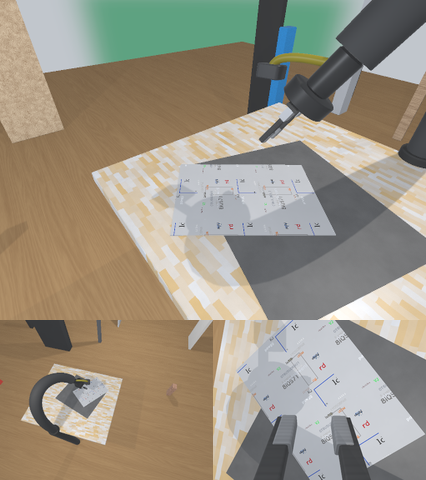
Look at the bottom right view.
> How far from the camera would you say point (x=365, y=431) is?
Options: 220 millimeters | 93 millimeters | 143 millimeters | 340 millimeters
220 millimeters
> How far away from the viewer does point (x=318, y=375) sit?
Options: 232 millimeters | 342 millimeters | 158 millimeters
232 millimeters
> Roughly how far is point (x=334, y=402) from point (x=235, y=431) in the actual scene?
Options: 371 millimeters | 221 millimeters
221 millimeters
